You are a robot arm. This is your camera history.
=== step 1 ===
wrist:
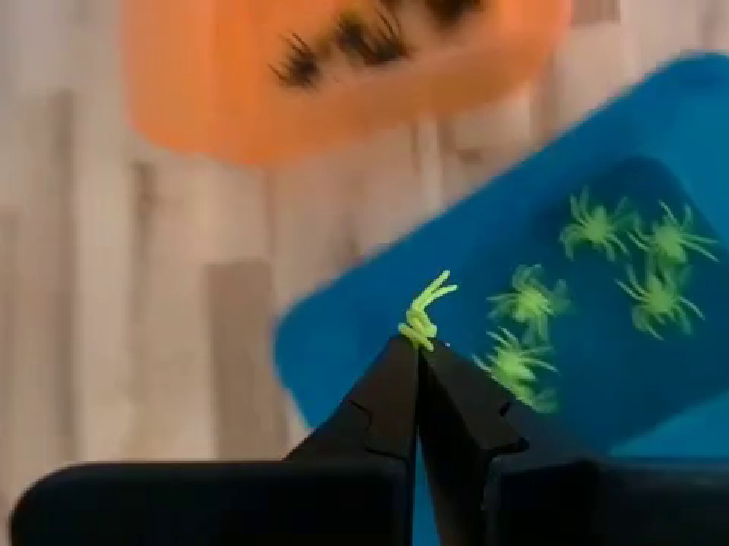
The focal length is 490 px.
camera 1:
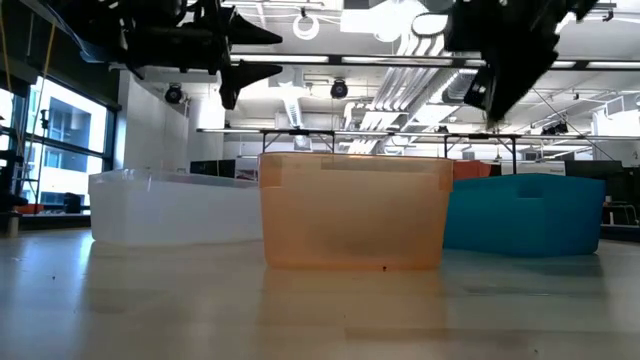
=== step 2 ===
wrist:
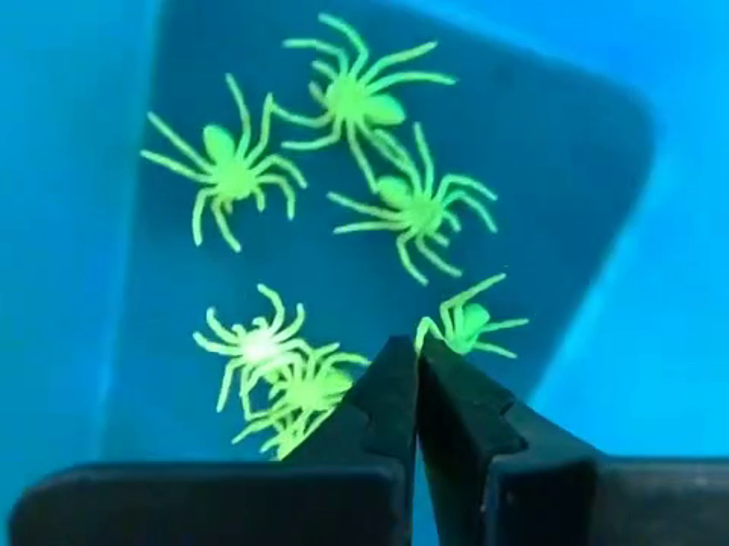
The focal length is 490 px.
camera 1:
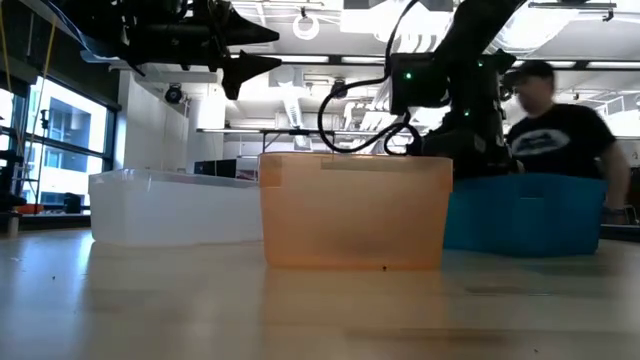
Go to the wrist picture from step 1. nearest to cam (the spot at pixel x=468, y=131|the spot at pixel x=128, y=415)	the spot at pixel x=468, y=131
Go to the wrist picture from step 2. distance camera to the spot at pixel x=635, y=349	11.7 cm
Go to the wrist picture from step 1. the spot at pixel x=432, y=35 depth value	24.4 cm
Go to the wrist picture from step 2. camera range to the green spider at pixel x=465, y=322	11.8 cm
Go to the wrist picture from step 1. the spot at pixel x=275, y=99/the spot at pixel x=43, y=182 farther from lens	the spot at pixel x=43, y=182
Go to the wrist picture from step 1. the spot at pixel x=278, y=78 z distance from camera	26.6 cm
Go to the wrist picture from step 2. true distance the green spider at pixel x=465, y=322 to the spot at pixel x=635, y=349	4.2 cm
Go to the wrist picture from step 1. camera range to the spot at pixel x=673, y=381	20.4 cm
